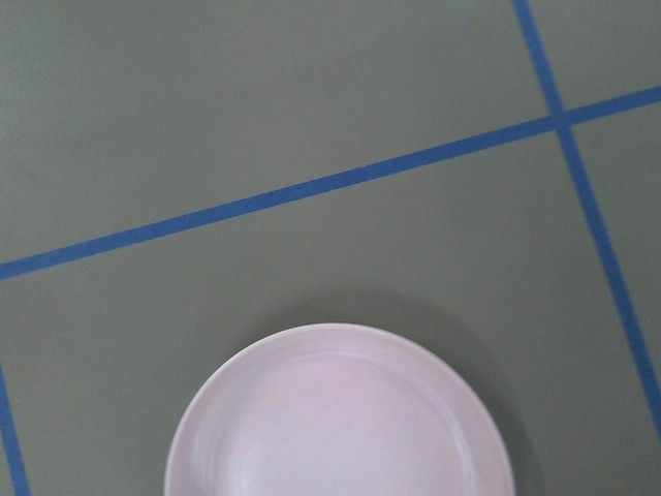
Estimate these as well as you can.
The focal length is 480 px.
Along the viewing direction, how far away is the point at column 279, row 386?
30.2 centimetres from the camera.

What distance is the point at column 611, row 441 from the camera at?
Its depth is about 29.9 centimetres.

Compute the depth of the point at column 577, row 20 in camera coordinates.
Estimated at 31.6 centimetres.

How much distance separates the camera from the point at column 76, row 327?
The camera is 31.6 centimetres from the point at column 76, row 327.

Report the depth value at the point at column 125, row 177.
Its depth is about 32.0 centimetres.

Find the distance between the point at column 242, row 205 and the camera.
About 31.7 centimetres.

